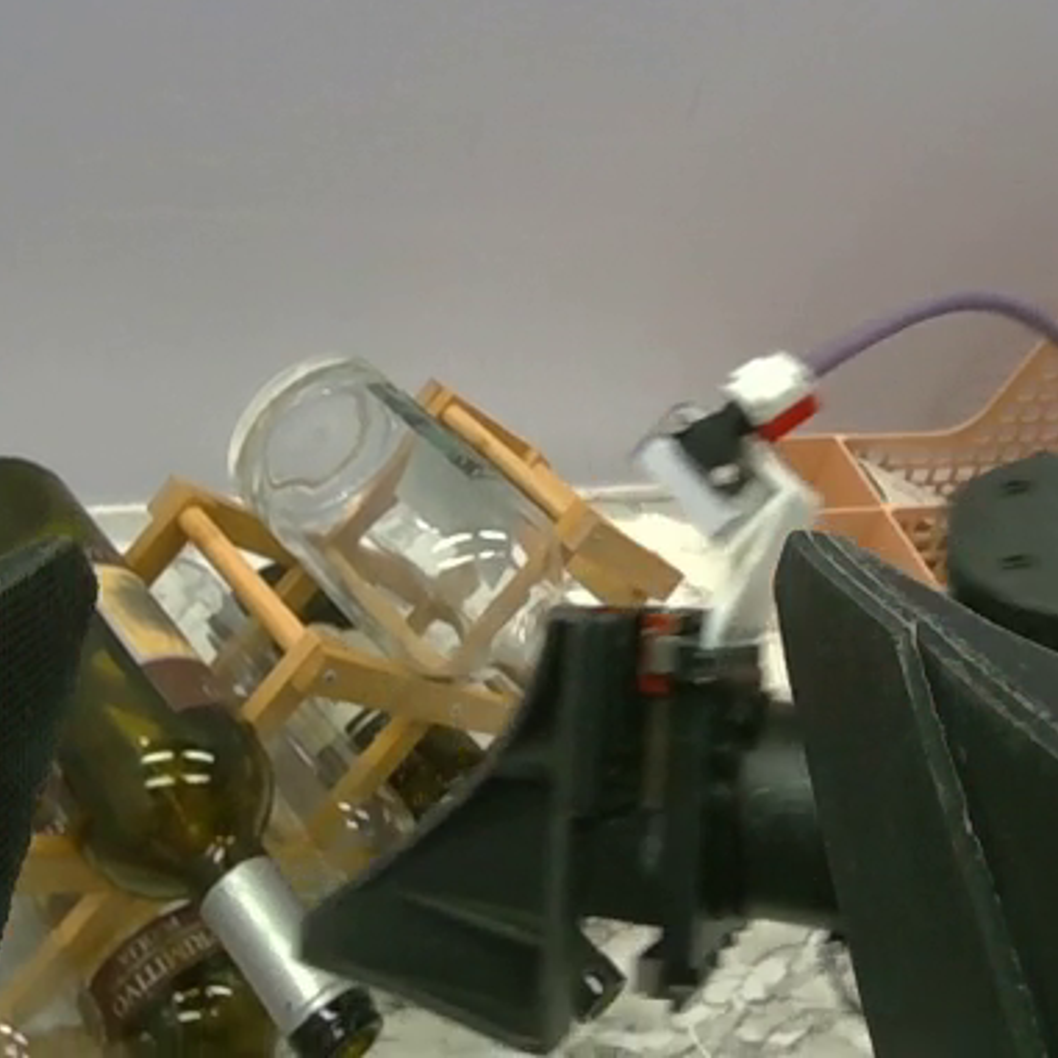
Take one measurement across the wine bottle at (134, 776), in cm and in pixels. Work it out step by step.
Real size ≈ 6.2 cm
Edge pixels: (78, 811), (237, 714)
Apparent size = √((237 - 78)² + (811 - 714)²) = 186 px
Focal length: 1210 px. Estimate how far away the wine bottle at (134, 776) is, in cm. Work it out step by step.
Depth = focal length × real size / apparent size = 1210 × 6.2 / 186 = 40.3 cm
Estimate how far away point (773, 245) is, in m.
0.861
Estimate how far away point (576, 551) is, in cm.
56.5
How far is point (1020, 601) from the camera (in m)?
0.234
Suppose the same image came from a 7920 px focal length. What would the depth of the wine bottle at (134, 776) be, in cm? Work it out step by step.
Depth = focal length × real size / apparent size = 7920 × 6.2 / 186 = 264.0 cm
